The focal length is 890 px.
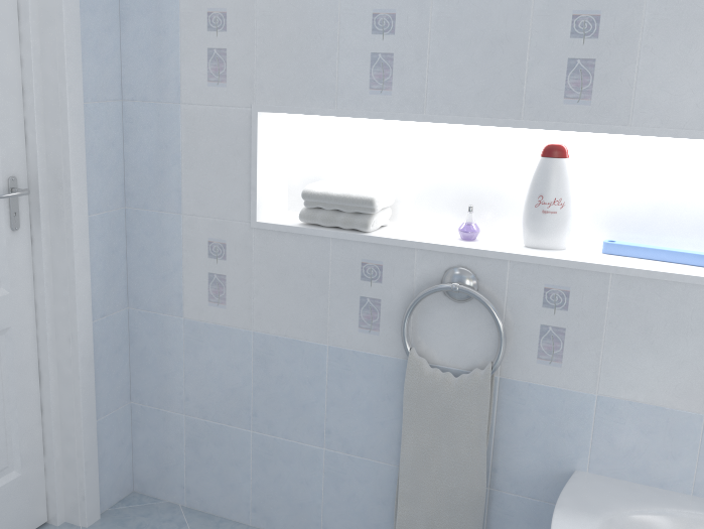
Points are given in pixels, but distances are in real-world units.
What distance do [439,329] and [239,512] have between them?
0.97 m

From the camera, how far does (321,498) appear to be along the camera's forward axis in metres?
2.73

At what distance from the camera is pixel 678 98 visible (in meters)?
2.11

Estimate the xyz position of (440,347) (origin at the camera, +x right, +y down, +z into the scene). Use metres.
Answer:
(0.24, 0.23, 2.47)

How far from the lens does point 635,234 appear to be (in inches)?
94.3

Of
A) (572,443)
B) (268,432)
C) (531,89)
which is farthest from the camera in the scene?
(268,432)

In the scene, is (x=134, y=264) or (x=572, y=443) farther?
(x=134, y=264)

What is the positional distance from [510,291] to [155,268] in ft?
3.70

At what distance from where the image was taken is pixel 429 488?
2484 mm

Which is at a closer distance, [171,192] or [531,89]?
[531,89]

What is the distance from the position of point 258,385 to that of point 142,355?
44 cm

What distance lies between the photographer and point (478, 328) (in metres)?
2.42

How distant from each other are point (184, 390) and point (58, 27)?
1173mm

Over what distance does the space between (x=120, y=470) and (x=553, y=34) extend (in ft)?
6.32

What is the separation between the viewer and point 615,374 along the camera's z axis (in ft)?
7.53

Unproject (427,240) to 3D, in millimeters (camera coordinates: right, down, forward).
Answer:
(203, -65, 2446)

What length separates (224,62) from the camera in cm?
256

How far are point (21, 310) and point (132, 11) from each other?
0.95m

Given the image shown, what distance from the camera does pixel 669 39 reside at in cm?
209

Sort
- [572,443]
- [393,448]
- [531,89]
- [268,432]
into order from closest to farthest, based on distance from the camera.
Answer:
[531,89] < [572,443] < [393,448] < [268,432]

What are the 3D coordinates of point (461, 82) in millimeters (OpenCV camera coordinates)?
(276, -460, 2299)

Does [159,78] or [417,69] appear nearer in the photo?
[417,69]

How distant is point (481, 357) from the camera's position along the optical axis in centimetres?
243
